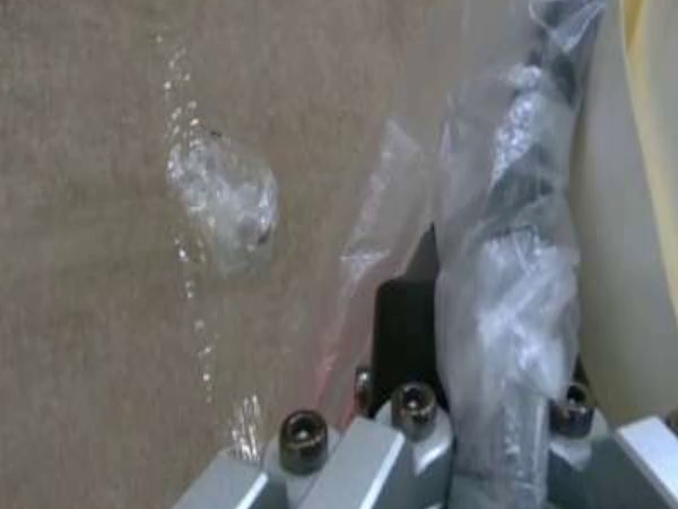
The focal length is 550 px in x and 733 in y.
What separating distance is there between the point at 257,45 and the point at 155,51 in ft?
0.344

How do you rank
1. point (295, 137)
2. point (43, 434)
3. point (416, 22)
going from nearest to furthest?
point (43, 434), point (295, 137), point (416, 22)

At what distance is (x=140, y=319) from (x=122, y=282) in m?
0.030

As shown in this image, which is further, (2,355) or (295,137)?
(295,137)

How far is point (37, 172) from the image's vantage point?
0.511 m

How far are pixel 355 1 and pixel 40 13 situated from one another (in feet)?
1.100

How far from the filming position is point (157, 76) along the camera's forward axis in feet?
1.894

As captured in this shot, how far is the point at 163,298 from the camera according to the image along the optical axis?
0.500 m

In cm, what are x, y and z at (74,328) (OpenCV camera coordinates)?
(-21.2, 4.5, 47.3)

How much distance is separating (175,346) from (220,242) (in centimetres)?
7.6

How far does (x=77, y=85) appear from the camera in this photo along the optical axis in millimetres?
549

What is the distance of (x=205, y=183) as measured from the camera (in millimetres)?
502

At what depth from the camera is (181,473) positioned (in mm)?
461

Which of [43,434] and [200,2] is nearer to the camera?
[43,434]

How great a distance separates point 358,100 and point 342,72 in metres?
0.031

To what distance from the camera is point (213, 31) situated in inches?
24.28

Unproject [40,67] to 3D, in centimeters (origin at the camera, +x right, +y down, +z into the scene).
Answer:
(-27.3, -12.9, 54.6)

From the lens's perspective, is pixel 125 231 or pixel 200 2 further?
pixel 200 2

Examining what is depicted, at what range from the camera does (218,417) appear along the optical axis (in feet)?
1.596

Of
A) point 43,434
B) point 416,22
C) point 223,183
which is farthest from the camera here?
point 416,22

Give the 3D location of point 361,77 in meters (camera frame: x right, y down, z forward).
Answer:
(0.028, -0.155, 0.653)

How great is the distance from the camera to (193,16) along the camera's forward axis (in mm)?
616

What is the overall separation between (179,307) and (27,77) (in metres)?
0.213
